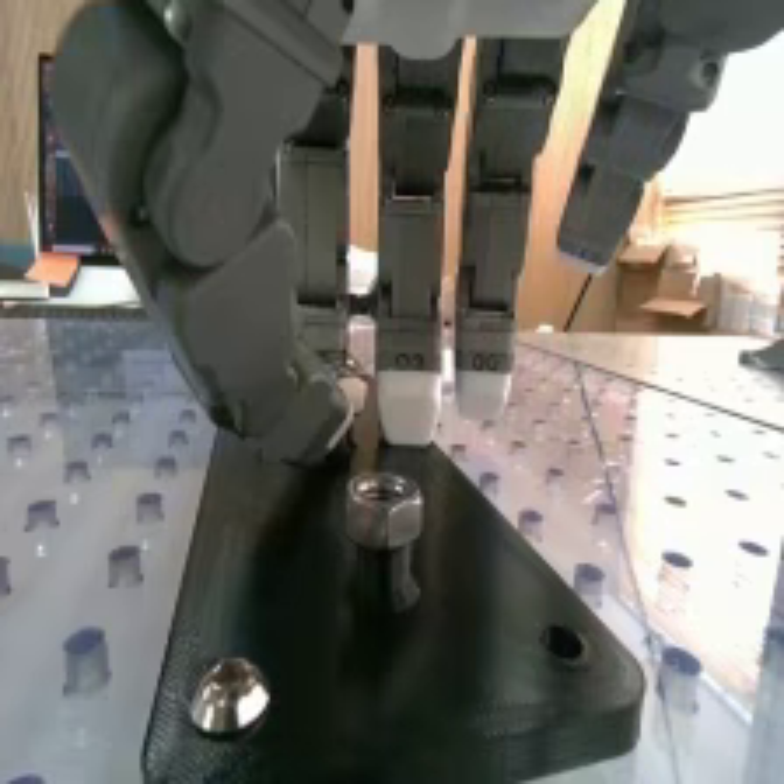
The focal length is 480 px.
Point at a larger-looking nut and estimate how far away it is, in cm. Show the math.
Position in the image: (386, 509)
Edges: (348, 511), (421, 511)
Apparent span = 421 - 348 = 73 px
Actual span ~ 1.2 cm
Distance from the camera = focal length * actual span / apparent span = 480 * 1.2 / 73 = 7.9 cm
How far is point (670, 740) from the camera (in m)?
0.070
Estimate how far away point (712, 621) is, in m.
0.095
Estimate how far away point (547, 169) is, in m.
2.966
